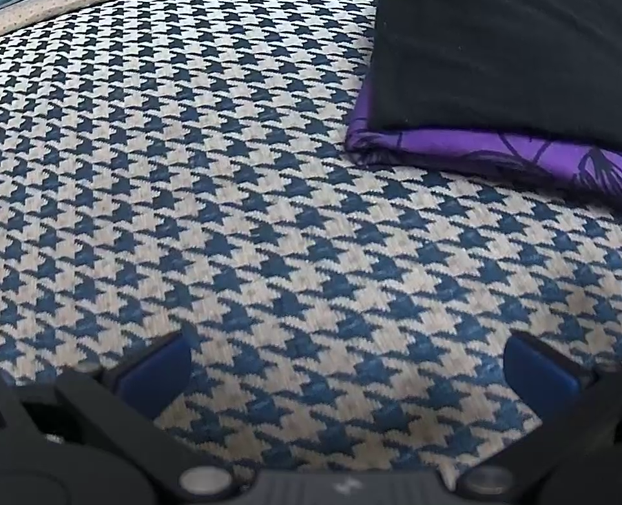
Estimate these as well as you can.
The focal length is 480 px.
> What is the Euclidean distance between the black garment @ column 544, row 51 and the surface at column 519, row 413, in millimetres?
They're about 208 millimetres apart.
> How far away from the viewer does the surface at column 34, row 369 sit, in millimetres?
Estimated at 211 millimetres.
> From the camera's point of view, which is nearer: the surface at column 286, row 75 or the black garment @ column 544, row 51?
The nearer one is the black garment @ column 544, row 51.
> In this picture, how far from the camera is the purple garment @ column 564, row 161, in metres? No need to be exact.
0.23 metres from the camera.
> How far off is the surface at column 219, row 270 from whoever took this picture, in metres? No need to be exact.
0.24 metres or so.
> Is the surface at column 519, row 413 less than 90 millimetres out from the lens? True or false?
false
